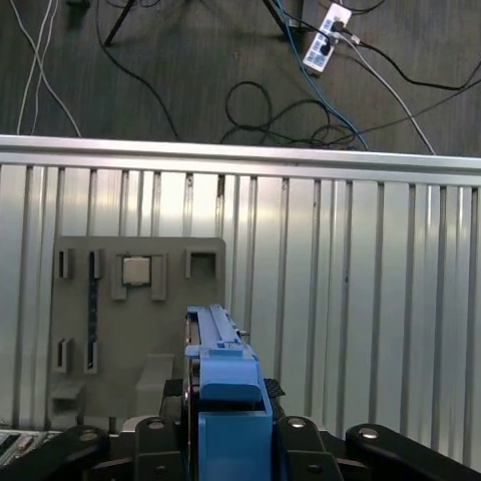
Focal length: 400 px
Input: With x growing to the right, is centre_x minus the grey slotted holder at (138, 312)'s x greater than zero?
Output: yes
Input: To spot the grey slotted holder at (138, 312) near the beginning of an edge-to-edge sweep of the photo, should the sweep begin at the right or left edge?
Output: left
